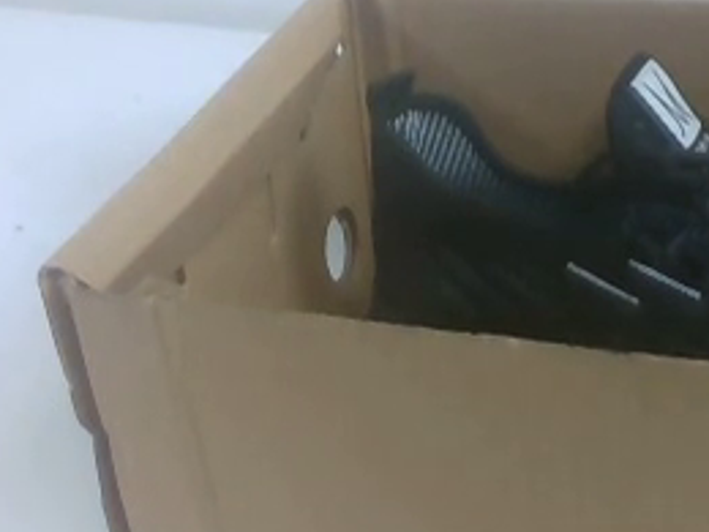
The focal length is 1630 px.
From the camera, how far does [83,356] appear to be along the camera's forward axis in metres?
0.46

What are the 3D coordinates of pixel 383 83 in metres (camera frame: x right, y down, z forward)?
(0.011, -0.068, 0.614)

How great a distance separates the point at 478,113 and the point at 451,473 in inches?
8.70

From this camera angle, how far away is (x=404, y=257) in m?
0.57

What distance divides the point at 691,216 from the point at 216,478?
0.563 feet

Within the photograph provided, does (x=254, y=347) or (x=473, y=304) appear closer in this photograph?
(x=254, y=347)

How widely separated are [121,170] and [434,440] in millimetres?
397

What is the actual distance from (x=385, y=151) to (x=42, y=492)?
16.8cm

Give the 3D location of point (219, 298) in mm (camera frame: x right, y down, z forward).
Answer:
(-43, 11, 532)

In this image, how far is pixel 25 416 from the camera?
2.029 ft

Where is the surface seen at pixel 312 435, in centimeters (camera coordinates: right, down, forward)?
(-1.1, 4.5, 43.9)

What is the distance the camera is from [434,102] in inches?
22.40

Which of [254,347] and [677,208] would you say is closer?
[254,347]

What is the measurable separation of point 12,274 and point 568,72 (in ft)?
0.86

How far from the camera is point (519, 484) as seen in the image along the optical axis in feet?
1.36

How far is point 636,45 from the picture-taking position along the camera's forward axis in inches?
22.54

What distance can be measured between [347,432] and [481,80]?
213mm

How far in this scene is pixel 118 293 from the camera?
468mm

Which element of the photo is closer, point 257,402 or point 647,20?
point 257,402

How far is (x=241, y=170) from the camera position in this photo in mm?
536

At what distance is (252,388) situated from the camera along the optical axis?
1.439 feet
